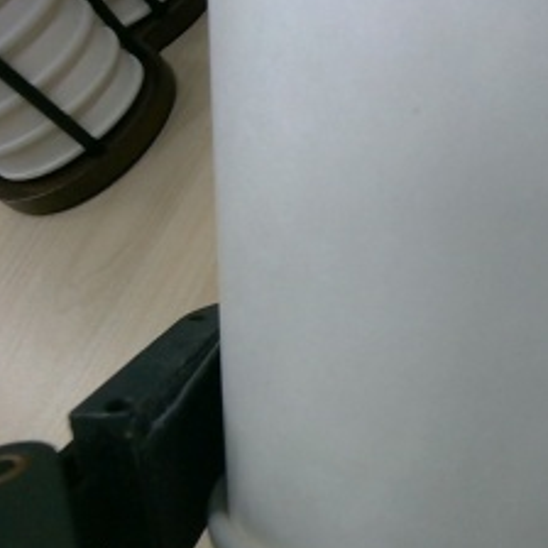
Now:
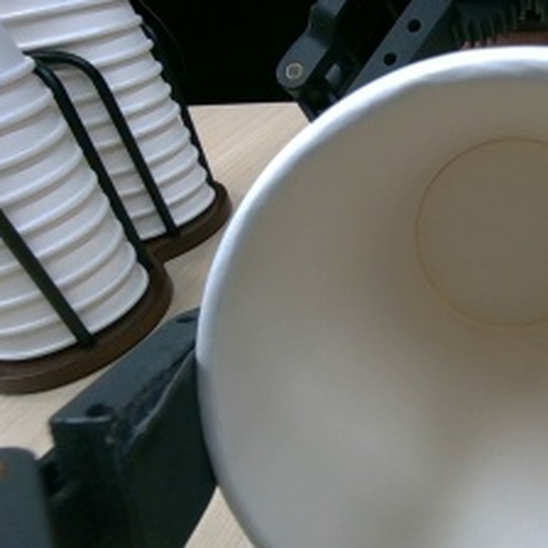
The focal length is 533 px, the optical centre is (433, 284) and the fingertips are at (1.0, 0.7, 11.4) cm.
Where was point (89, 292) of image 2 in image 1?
[75, 90]
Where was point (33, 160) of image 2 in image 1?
out of view
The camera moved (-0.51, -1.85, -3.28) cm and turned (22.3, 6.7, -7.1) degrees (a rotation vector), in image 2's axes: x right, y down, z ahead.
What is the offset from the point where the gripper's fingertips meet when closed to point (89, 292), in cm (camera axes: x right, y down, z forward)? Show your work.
Match in image 1: (75, 90)
Lens distortion: small
With the camera's turn undone = (75, 90) rotated by (-22.3, -6.7, 7.1) degrees = (25, 252)
Shift in x = 25 - 89 = -64 px
Pixels from centre = 25 - 433 = -408 px
Depth = (focal length * move right - pixels from centre * move ahead) / shift = (533 * (-0.51) - (-408) * (-3.28)) / (-64) = (-271.83 - 1338.24) / (-64) = -1610.07 / (-64) = 25.2 cm
Right of the camera = (x - centre x) * depth / focal length = (89 - 433) * 25.2 / 533 = -16.3 cm
Down from the camera = (y - centre y) * depth / focal length = (292 - 284) * 25.2 / 533 = 0.4 cm
Offset = (right, down, depth) - fingertips = (-16.3, 0.4, 25.2) - (1.0, 0.7, 11.4) = (-17.3, -0.3, 13.8) cm
If I closed now, would that point be between the fingertips? no
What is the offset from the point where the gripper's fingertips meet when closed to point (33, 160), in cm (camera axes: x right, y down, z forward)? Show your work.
Match in image 1: out of view, so can't triangulate
Depth by eye: about 23.1 cm
Right of the camera: about -17.6 cm
Down from the camera: about -5.5 cm
Offset = (right, down, depth) - fingertips = (-17.6, -5.5, 23.1) - (1.0, 0.7, 11.4) = (-18.6, -6.2, 11.7) cm
If I closed now, would that point be between the fingertips? no
